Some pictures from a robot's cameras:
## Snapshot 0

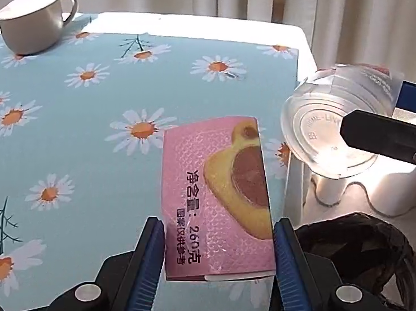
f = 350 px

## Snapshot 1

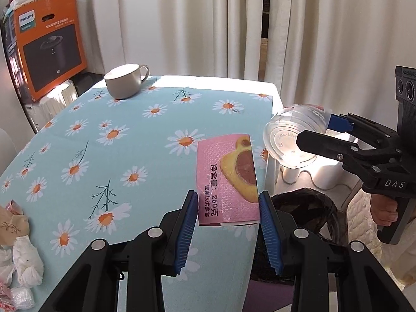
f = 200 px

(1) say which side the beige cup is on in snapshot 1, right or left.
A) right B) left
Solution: B
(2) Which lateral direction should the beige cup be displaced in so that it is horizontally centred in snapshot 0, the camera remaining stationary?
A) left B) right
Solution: B
